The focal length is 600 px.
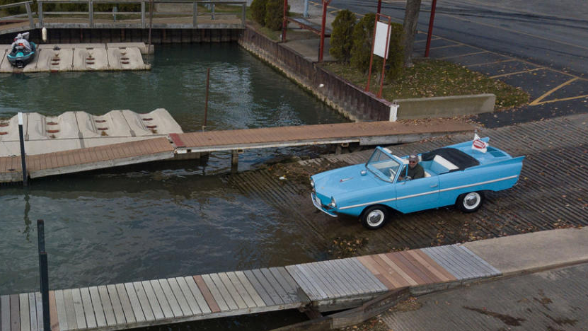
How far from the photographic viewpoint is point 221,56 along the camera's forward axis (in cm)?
3394

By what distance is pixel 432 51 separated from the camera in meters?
28.3

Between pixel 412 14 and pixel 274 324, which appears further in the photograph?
pixel 412 14

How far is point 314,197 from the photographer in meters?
14.3

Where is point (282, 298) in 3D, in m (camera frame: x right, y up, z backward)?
(-0.20, -2.41, -10.76)

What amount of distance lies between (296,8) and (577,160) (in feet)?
91.0

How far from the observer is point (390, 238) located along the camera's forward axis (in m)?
13.7

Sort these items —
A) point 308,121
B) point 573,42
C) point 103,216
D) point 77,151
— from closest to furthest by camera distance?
point 103,216 < point 77,151 < point 308,121 < point 573,42

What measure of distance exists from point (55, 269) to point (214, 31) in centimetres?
2626

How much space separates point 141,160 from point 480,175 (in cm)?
927

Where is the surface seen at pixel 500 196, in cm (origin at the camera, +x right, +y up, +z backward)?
(528, -79, -1526)

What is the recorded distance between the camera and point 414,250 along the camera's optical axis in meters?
12.5

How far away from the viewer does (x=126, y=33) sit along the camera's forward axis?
35005 mm

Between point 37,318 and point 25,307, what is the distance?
43cm

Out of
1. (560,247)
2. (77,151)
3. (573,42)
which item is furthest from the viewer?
(573,42)

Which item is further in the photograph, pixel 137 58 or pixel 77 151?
pixel 137 58

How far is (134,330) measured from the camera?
1078cm

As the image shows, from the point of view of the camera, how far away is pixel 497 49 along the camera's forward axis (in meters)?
28.3

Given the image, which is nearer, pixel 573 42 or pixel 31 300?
pixel 31 300

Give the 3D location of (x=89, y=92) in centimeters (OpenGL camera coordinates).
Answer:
(-891, 319, -2614)

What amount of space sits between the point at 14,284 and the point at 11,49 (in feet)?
67.4

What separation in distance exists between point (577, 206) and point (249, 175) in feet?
29.2

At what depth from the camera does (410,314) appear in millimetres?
10554
